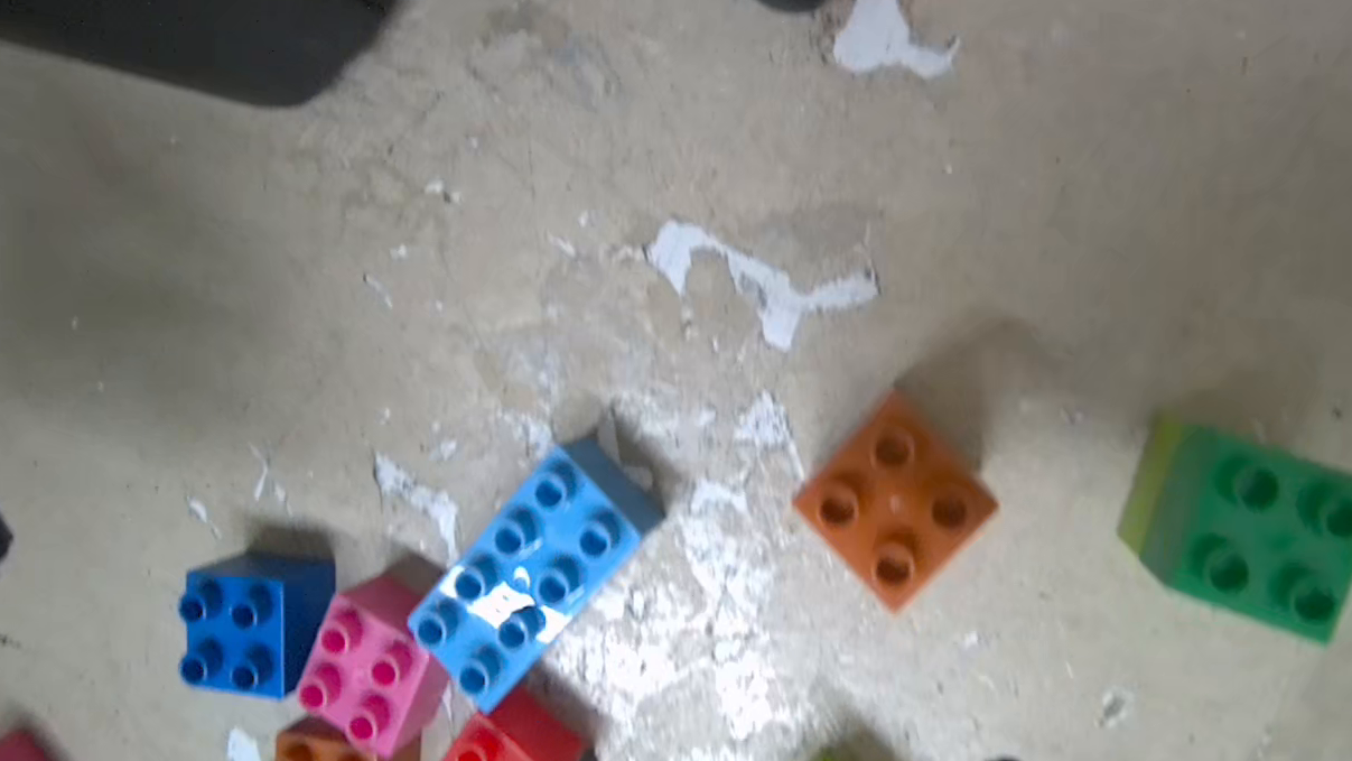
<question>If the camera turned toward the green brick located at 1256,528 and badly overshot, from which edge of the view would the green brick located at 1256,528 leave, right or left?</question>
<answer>left</answer>
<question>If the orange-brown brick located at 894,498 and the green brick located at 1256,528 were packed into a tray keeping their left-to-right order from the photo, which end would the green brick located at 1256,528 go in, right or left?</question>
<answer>right</answer>
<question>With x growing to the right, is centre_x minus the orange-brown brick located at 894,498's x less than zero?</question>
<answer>yes</answer>
